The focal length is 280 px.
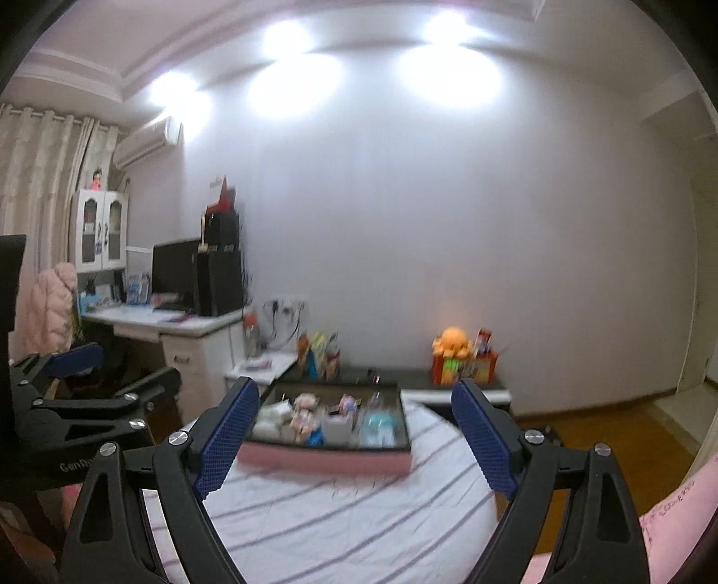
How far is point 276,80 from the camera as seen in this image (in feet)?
4.541

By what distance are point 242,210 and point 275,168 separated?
1.099 feet

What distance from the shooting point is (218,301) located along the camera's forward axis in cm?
137.0

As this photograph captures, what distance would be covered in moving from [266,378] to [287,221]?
883 mm

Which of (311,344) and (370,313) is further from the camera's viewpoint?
(370,313)

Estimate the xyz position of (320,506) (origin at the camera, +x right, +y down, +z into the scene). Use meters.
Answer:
(-0.044, 0.266, 0.301)

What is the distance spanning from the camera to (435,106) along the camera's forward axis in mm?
1268

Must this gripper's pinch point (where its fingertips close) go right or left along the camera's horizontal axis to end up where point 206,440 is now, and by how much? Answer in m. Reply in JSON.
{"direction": "left", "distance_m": 0.048}

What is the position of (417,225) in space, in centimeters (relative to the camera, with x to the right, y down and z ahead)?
(34.0, -44.2, 141.6)

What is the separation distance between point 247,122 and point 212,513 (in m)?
2.022

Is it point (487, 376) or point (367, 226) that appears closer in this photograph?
point (487, 376)

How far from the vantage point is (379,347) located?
1.559m

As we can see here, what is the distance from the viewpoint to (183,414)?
127.1cm

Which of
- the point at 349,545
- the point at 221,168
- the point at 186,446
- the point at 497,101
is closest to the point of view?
the point at 186,446

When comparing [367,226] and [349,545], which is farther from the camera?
[367,226]

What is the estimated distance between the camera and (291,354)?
5.393ft

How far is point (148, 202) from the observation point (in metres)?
1.725

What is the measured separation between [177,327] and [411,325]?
4.050 feet

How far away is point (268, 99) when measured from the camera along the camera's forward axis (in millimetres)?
1419

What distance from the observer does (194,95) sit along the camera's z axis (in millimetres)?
1502

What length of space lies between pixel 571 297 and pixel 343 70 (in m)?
2.036

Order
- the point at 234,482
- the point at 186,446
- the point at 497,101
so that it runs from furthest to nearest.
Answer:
the point at 497,101, the point at 234,482, the point at 186,446

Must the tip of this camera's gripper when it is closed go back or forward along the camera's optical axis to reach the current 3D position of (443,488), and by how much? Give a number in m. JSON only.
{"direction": "forward", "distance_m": 0.194}

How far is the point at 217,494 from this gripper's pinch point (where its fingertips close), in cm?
34.2

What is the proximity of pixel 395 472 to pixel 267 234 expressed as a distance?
150.2 centimetres

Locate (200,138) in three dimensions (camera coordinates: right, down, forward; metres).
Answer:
(-1.144, -1.271, 1.549)

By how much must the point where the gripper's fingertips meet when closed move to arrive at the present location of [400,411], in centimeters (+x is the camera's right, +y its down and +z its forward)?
(8.7, 16.0, 36.9)
